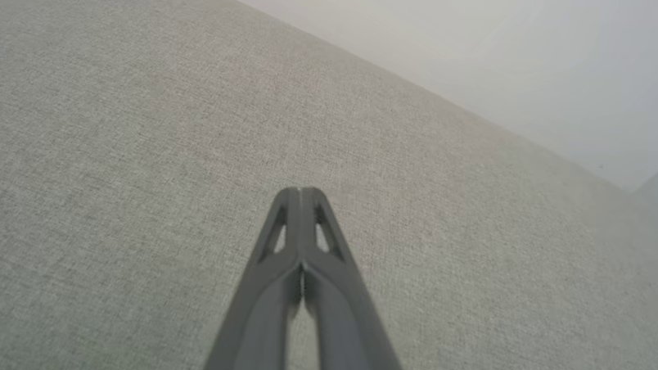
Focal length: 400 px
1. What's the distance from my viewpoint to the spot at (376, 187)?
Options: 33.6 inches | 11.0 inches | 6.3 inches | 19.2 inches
11.0 inches
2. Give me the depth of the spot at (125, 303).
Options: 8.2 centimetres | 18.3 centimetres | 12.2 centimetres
18.3 centimetres
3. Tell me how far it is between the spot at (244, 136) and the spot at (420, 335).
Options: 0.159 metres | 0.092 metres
0.159 metres
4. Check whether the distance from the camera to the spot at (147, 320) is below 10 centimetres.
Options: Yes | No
No
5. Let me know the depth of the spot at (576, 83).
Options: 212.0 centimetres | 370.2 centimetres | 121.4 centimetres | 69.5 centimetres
69.5 centimetres
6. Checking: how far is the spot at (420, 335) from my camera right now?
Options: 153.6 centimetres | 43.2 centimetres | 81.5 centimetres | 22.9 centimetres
22.9 centimetres
